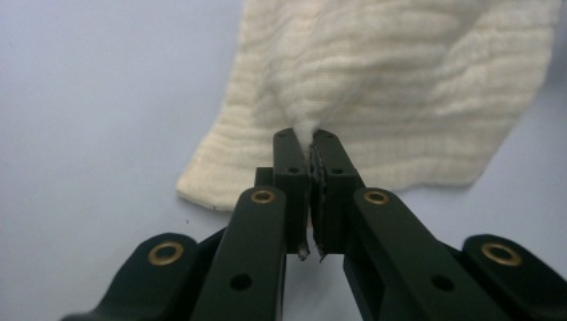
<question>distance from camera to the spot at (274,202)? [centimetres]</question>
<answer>Measured from the camera, the spot at (274,202) is 7 centimetres away.</answer>
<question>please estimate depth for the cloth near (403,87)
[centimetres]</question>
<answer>The camera is separated from the cloth near (403,87) by 11 centimetres.</answer>
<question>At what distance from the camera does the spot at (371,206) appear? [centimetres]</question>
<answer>The depth of the spot at (371,206) is 7 centimetres.</answer>
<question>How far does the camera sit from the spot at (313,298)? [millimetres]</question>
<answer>From the viewpoint of this photo, the spot at (313,298) is 109 millimetres away.</answer>
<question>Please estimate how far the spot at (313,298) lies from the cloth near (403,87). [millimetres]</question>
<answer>Taking depth into account, the spot at (313,298) and the cloth near (403,87) are 89 millimetres apart.</answer>
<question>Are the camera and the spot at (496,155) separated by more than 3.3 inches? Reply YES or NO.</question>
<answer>YES.</answer>
